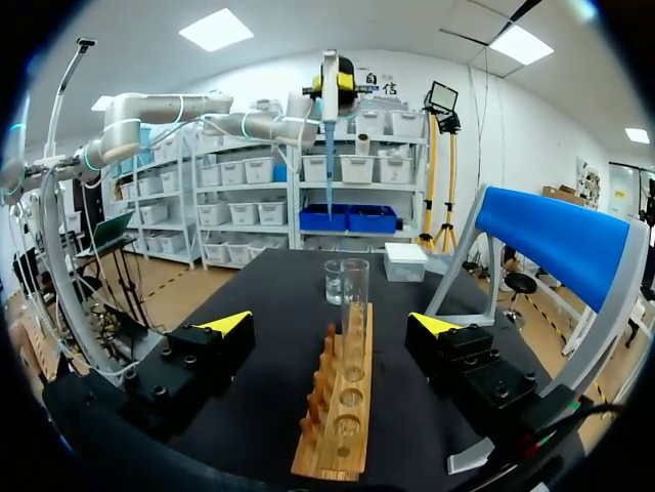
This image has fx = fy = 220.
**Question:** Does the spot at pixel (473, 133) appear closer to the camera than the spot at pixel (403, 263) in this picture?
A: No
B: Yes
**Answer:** A

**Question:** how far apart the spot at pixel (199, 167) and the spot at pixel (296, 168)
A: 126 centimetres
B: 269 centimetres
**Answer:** A

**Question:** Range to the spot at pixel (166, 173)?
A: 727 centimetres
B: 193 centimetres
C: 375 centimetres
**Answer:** B

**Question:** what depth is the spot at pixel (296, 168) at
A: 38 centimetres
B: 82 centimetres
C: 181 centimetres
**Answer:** C

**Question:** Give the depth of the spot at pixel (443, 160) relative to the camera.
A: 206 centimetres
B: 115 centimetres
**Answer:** A

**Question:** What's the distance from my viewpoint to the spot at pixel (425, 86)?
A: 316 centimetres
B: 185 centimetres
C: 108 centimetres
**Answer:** B

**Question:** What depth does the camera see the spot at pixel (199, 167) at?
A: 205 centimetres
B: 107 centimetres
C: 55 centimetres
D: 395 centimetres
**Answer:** A

